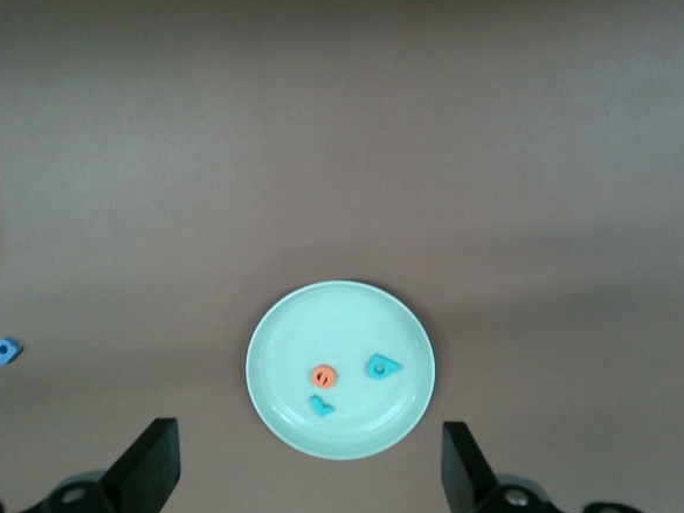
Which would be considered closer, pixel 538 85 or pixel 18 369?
pixel 538 85

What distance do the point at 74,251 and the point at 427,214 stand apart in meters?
0.380

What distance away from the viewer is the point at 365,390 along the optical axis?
1.621 ft

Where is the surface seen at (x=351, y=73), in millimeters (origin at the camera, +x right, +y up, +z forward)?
(9, 181, 450)

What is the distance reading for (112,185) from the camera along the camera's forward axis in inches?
18.69

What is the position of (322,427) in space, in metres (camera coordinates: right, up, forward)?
(-0.022, -0.190, 0.499)

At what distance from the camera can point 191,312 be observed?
0.492m

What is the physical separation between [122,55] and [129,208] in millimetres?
153

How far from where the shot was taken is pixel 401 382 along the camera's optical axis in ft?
1.602

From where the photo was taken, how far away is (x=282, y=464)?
51.7 cm

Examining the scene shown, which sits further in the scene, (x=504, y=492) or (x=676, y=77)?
(x=676, y=77)

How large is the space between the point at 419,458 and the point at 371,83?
1.347ft

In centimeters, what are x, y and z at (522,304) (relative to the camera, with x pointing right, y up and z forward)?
(19.1, -5.1, 47.8)

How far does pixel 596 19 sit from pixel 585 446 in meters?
0.448

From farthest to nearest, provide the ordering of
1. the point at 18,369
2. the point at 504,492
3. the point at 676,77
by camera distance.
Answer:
1. the point at 18,369
2. the point at 676,77
3. the point at 504,492

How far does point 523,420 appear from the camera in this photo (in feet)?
1.630

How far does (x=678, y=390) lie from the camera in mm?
485

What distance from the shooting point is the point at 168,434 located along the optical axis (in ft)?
0.461

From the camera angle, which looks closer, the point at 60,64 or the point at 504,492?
the point at 504,492

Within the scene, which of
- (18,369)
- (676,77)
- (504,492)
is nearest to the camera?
(504,492)

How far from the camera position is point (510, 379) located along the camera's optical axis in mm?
490

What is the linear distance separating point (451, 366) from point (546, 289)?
13.0 centimetres

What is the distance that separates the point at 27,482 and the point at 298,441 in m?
0.339
